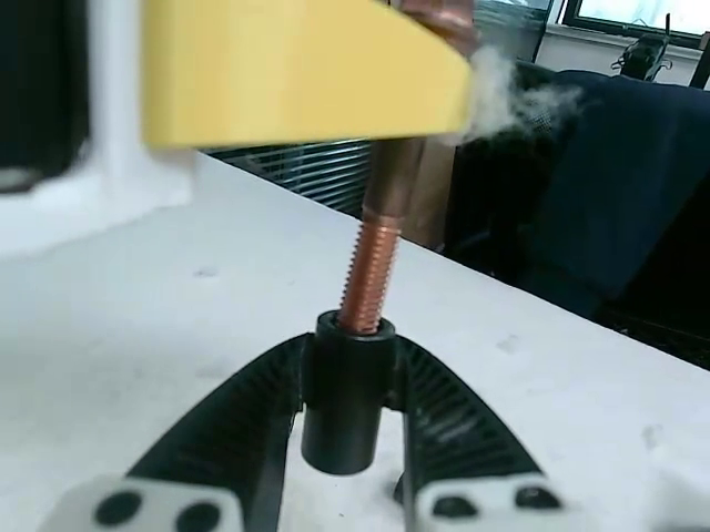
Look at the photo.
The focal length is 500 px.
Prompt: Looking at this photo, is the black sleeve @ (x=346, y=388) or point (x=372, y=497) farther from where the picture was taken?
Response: Point (x=372, y=497).

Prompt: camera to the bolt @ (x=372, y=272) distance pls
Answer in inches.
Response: 4.5 inches.

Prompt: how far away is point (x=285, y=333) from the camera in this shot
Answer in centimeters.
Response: 35.0 centimeters.

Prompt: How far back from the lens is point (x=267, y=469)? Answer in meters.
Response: 0.085 meters.

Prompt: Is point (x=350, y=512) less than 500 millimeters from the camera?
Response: Yes.

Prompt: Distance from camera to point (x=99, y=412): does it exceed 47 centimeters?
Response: No.

